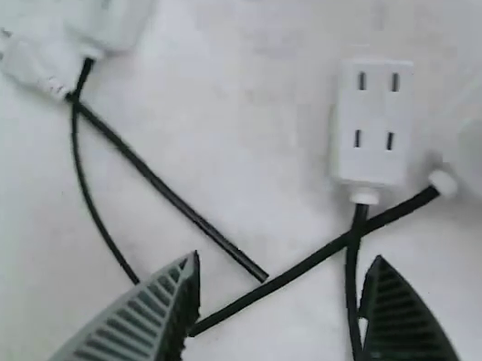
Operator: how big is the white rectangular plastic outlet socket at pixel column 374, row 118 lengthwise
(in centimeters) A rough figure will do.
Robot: 5 centimeters
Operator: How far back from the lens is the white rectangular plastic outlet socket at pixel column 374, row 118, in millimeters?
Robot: 159 millimeters
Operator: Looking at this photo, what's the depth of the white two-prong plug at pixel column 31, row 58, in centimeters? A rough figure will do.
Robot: 19 centimeters
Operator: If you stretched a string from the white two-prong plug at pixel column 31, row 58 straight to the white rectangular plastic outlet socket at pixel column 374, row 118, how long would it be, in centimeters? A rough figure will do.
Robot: 15 centimeters
